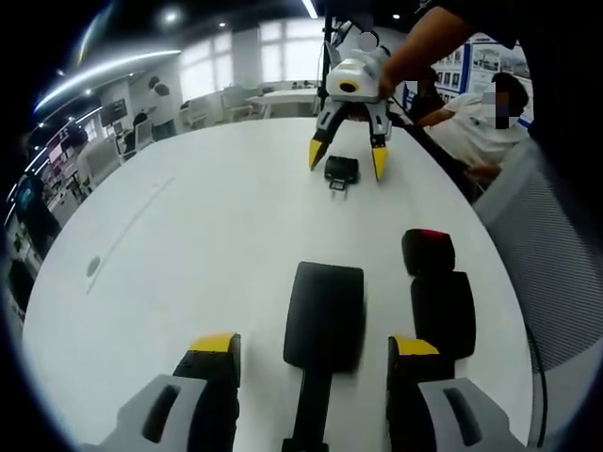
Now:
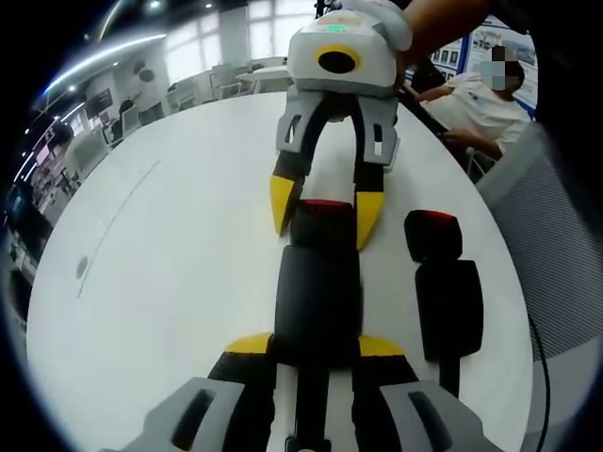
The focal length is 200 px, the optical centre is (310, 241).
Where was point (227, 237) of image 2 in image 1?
[240, 250]
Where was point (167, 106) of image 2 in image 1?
[179, 124]
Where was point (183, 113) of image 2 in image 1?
[197, 132]
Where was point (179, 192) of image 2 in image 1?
[195, 207]
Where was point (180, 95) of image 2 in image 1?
[192, 113]
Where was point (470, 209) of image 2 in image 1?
[466, 227]
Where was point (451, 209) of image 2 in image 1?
[448, 229]
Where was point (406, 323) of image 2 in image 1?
[402, 330]
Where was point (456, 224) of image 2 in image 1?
[449, 241]
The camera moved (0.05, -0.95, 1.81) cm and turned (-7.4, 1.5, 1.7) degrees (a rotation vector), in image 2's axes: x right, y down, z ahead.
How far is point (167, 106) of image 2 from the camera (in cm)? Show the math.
Match in image 1: (179, 124)
Lens distortion: too large to triangulate
Depth by eye ≈ 237.2 cm
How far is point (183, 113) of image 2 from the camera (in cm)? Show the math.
Match in image 1: (197, 132)
Lens distortion: too large to triangulate
Depth by eye ≈ 55.0 cm
